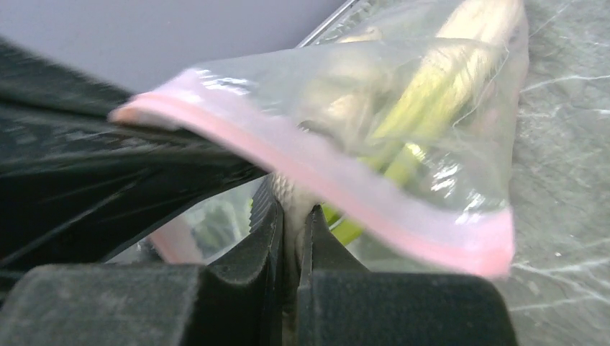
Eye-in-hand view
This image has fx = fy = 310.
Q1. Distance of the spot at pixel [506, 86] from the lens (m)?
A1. 0.259

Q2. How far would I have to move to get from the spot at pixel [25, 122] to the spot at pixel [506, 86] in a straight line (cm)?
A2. 30.3

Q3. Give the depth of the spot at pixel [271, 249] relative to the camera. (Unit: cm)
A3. 9.0

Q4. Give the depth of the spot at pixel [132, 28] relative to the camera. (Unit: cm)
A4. 38.0

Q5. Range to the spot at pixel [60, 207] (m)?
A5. 0.088

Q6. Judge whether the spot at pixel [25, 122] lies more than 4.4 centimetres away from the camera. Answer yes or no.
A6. Yes.

